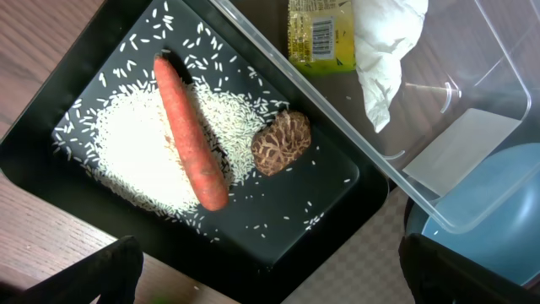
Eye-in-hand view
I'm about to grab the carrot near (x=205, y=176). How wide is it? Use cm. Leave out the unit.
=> 2.2
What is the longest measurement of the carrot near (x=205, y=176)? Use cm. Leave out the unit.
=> 13.2
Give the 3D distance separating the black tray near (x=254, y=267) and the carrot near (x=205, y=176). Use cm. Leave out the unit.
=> 14.0
